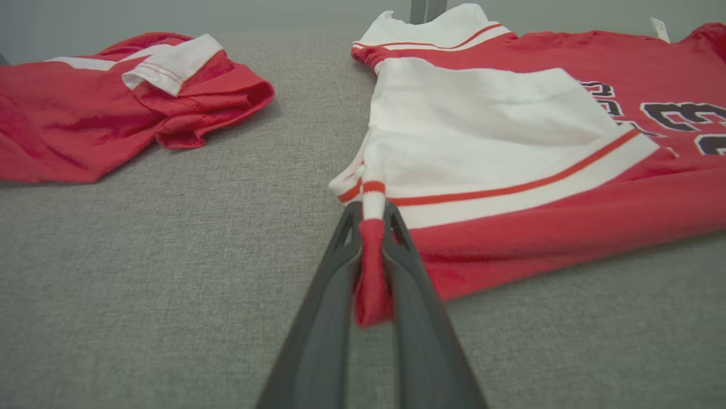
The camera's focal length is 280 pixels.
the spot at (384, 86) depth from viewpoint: 17.6 centimeters
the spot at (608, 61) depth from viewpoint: 23.6 centimeters
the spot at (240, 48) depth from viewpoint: 29.6 centimeters
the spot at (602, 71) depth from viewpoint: 22.5 centimeters
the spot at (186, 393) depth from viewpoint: 10.6 centimeters
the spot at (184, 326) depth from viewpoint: 11.9 centimeters
